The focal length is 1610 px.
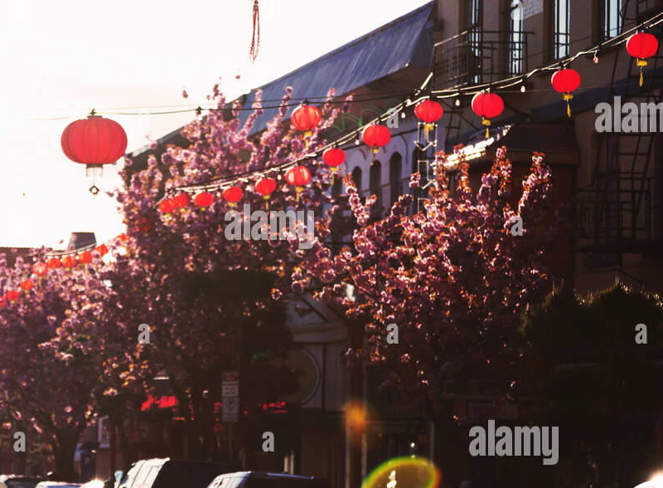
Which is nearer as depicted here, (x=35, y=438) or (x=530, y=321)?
(x=530, y=321)

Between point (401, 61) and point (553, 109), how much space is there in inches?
308

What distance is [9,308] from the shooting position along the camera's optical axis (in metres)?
58.8

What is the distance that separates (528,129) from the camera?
30.6m

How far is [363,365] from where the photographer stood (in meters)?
30.8

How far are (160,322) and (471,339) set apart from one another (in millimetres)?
13693

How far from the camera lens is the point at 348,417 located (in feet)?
125

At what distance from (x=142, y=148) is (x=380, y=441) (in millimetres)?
23298

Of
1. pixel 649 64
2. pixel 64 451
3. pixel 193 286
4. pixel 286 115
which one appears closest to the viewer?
pixel 649 64

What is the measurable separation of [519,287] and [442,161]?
3.91m

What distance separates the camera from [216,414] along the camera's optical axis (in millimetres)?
40802

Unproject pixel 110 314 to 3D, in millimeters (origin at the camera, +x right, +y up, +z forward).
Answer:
(-5448, -1748, 39612)

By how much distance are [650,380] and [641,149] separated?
620 centimetres

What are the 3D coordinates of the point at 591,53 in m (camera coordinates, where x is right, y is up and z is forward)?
(3.01, 2.21, 18.88)

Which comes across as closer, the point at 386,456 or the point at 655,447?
the point at 655,447

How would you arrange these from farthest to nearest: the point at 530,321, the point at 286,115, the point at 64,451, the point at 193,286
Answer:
the point at 64,451 → the point at 286,115 → the point at 193,286 → the point at 530,321

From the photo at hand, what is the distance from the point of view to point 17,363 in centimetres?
5728

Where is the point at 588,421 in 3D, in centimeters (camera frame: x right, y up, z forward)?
(372, -256, 2346)

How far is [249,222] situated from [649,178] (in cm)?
1233

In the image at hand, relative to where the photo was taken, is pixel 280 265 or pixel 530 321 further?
pixel 280 265

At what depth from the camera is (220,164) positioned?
38.7 m

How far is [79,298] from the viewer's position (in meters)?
43.7

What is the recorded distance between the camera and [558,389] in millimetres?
23415
